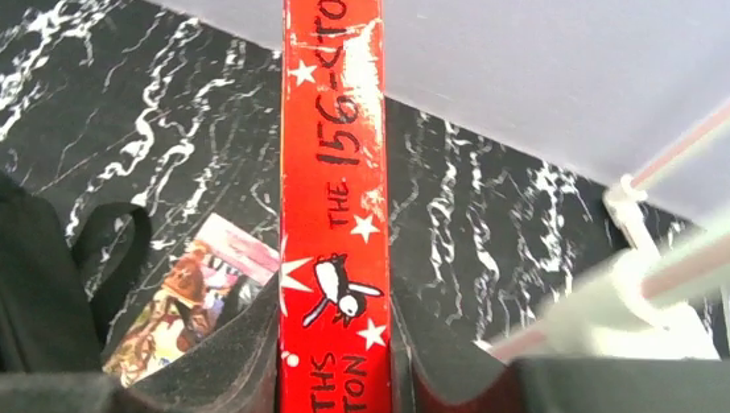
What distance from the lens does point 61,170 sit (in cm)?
52.6

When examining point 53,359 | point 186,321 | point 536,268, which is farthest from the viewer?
point 536,268

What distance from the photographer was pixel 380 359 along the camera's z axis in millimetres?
106

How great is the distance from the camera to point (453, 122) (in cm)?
72.6

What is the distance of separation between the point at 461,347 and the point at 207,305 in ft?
1.453

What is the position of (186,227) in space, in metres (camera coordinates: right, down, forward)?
(-0.171, 0.020, 0.541)

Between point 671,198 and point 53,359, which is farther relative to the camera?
point 671,198

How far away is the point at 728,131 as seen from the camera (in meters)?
0.646

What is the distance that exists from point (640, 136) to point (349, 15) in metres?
0.669

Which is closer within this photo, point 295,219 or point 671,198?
point 295,219

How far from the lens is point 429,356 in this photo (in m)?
0.085

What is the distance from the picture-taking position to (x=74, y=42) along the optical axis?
600 mm

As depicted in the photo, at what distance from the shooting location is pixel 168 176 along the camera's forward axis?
0.559 metres

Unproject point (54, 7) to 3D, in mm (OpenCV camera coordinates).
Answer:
(-343, -220, 615)

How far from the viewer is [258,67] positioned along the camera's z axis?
0.666 meters

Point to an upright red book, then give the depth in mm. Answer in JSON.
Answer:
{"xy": [333, 119], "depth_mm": 114}

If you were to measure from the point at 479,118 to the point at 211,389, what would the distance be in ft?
2.230

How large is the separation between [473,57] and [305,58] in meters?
0.562
